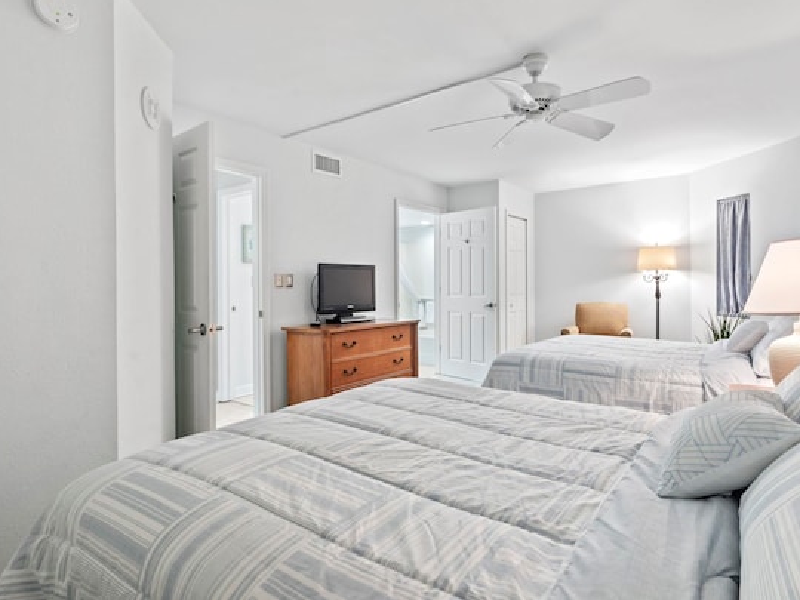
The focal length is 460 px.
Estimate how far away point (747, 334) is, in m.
2.88
